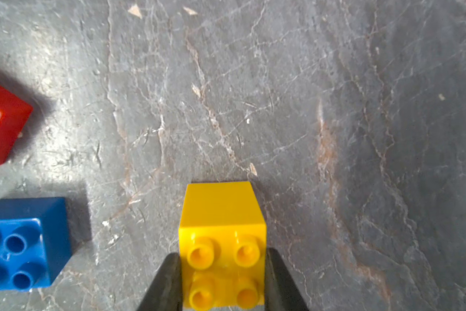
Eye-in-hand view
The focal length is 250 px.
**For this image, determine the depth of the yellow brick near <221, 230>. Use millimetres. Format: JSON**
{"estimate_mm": 89}

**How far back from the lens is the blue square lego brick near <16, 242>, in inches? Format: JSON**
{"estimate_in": 4.1}

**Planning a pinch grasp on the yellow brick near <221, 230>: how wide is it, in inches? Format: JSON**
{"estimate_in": 1.2}

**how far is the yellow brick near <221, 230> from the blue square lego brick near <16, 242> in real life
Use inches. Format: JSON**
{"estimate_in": 3.5}

